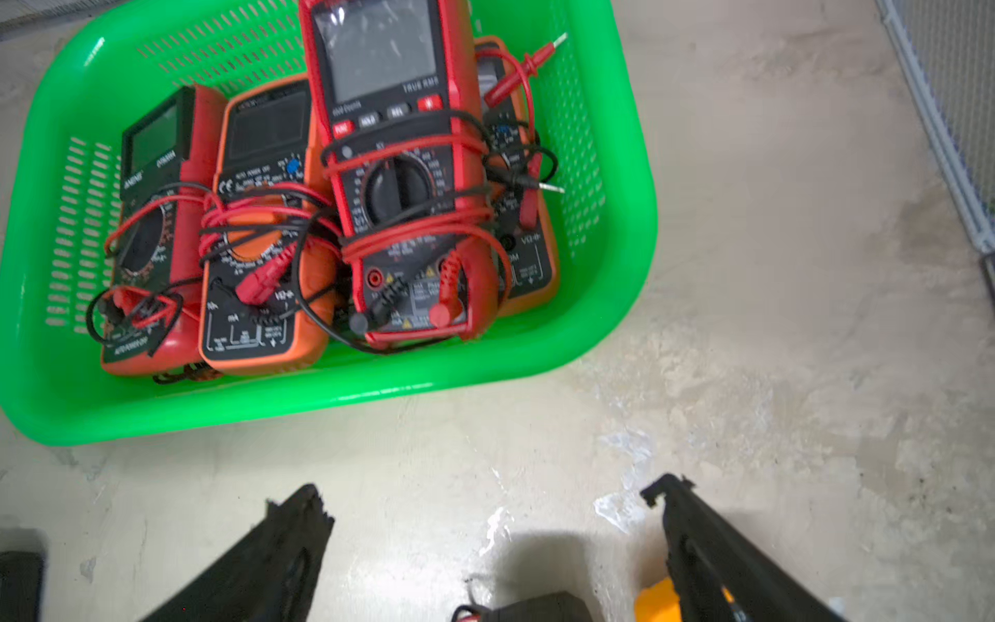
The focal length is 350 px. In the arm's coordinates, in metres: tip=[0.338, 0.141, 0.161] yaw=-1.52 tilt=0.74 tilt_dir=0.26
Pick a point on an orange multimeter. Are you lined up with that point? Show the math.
Orange multimeter: pixel (526, 236)
Spot straight below the gripper: (531, 448)
Error right in the picture ≈ 0.002 m
Error up in the picture ≈ 0.123 m
Picture right, in the arm's axes = (cos(yaw), sin(yaw)) = (cos(-1.52), sin(-1.52)) = (0.051, -0.999)
Picture up, in the arm's axes = (-sin(yaw), cos(yaw)) = (0.999, 0.051)
Move = error right × picture right + error up × picture up = 0.002 × (0.051, -0.999) + 0.123 × (0.999, 0.051) = (0.123, 0.004) m
Goal = tip + move = (0.338, 0.141) + (0.123, 0.004) = (0.461, 0.145) m
Distance to move = √(0.123² + 0.004²) = 0.123 m
Lined up (within 0.02 m)? 0.123 ≥ 0.02, so no
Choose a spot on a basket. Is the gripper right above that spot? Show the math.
Basket: pixel (153, 46)
Spot straight below the gripper: (531, 448)
Error right in the picture ≈ -0.257 m
Error up in the picture ≈ 0.255 m
Picture right, in the arm's axes = (cos(yaw), sin(yaw)) = (cos(-1.52), sin(-1.52)) = (0.051, -0.999)
Picture up, in the arm's axes = (-sin(yaw), cos(yaw)) = (0.999, 0.051)
Move = error right × picture right + error up × picture up = -0.257 × (0.051, -0.999) + 0.255 × (0.999, 0.051) = (0.242, 0.270) m
Goal = tip + move = (0.338, 0.141) + (0.242, 0.270) = (0.580, 0.411) m
Distance to move = √(0.242² + 0.270²) = 0.363 m
Lined up (within 0.02 m)? 0.363 ≥ 0.02, so no
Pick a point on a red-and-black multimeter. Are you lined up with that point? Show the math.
Red-and-black multimeter: pixel (392, 66)
Spot straight below the gripper: (531, 448)
Error right in the picture ≈ -0.053 m
Error up in the picture ≈ 0.170 m
Picture right, in the arm's axes = (cos(yaw), sin(yaw)) = (cos(-1.52), sin(-1.52)) = (0.051, -0.999)
Picture up, in the arm's axes = (-sin(yaw), cos(yaw)) = (0.999, 0.051)
Move = error right × picture right + error up × picture up = -0.053 × (0.051, -0.999) + 0.170 × (0.999, 0.051) = (0.167, 0.062) m
Goal = tip + move = (0.338, 0.141) + (0.167, 0.062) = (0.505, 0.203) m
Distance to move = √(0.167² + 0.062²) = 0.178 m
Lined up (within 0.02 m)? 0.178 ≥ 0.02, so no
